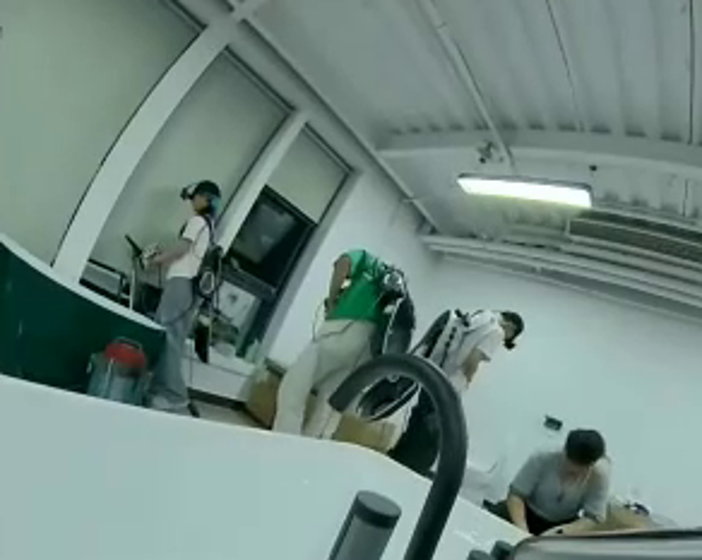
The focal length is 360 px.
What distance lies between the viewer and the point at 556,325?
10.758 feet

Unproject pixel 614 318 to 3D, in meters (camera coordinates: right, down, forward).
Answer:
(2.474, 0.228, 2.906)

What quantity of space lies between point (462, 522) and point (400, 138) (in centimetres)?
345.3

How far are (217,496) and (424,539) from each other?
767 millimetres

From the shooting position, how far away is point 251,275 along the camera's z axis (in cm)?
369.1

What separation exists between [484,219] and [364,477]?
11.914 ft

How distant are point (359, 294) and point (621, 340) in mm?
2536

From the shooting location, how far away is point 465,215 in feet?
14.034

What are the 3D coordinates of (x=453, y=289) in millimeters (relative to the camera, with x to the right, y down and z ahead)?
(1203, 83, 4376)

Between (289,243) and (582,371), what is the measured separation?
3120 millimetres

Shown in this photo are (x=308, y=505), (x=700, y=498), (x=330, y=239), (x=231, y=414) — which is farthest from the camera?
(x=330, y=239)

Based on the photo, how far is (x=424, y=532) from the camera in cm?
24.0

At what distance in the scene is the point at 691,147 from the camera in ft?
5.529

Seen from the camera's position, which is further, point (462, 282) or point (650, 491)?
point (462, 282)

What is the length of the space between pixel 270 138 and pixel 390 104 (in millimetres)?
1073

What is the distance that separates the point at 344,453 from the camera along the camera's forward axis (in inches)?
43.93

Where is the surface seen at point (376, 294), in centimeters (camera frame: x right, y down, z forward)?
(13.5, 7.7, 208.2)

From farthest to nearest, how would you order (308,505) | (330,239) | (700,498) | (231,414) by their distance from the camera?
(330,239)
(231,414)
(700,498)
(308,505)

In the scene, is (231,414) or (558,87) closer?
(558,87)

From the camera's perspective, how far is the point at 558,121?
93.74 inches

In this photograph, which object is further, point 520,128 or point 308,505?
point 520,128

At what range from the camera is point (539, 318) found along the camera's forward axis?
3442mm

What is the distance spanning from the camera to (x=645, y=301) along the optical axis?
2744mm
